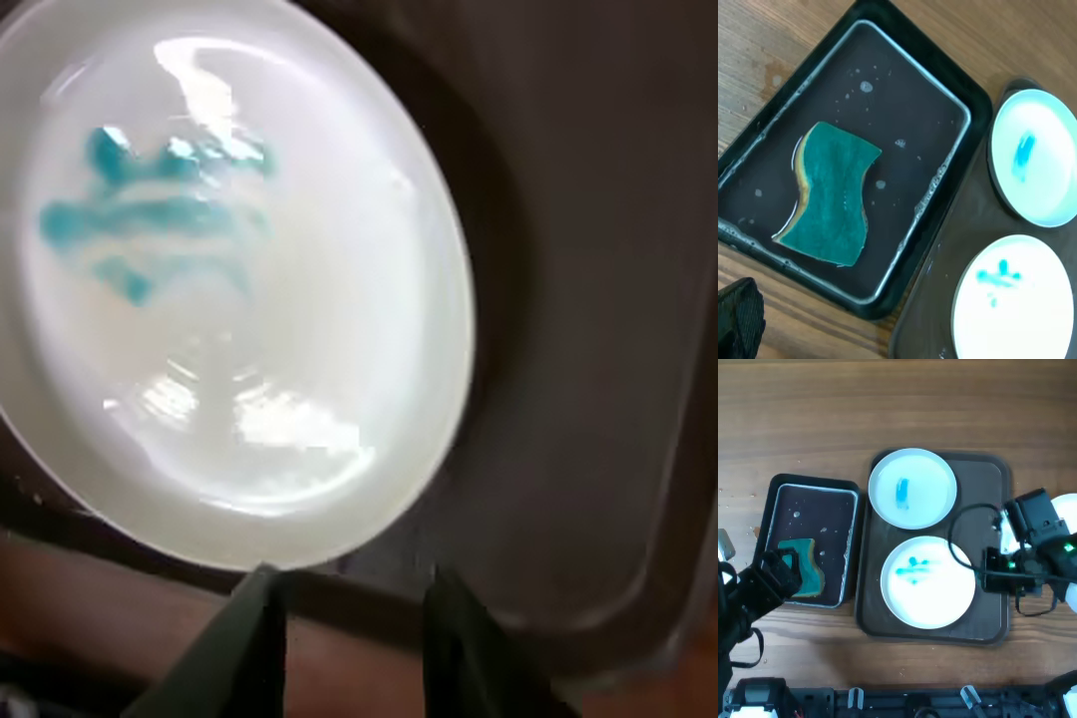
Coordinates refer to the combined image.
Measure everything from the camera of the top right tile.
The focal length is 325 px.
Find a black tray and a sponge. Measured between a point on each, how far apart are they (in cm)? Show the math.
Black tray: pixel (895, 91), depth ~ 34.8 cm
Sponge: pixel (831, 194), depth ~ 27.7 cm
Difference across the image ~ 11.8 cm
Depth difference = 34.8 - 27.7 = 7.1 cm
Distance = sqrt(difference across the image**2 + depth difference**2) = sqrt(11.8**2 + 7.1**2) = 13.8 cm
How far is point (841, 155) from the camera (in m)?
0.287
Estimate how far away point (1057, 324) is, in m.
0.419
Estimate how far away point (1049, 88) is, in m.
0.486
